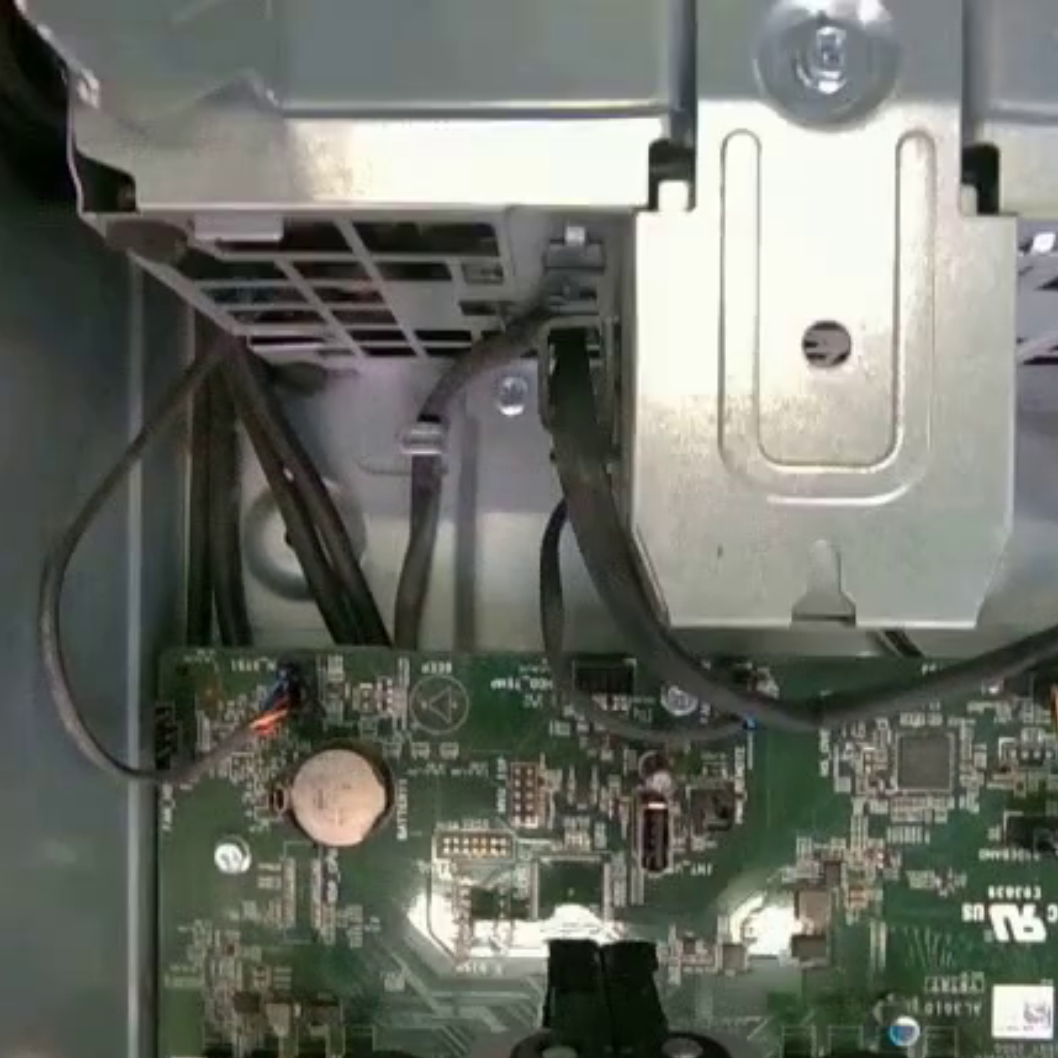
The physical width of the coin battery comes out to 0.020 meters.
The metal drive cage located at column 822, row 368 lies at a distance from the coin battery located at column 341, row 795 of about 0.129 meters.
